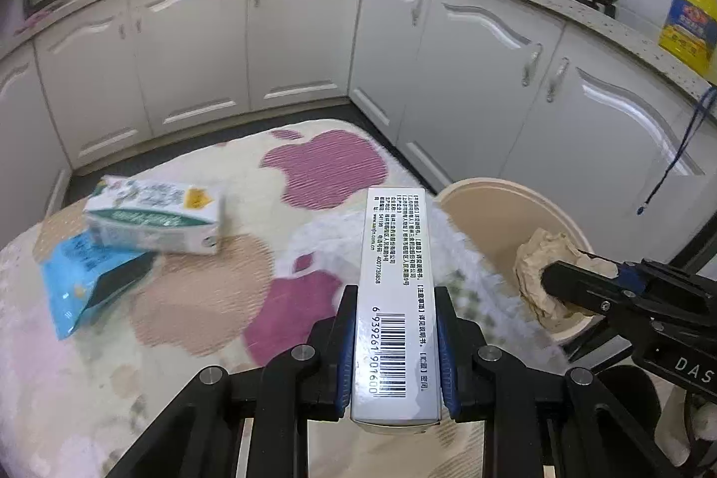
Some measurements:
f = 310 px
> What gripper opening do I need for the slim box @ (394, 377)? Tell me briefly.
roughly 2.6 cm
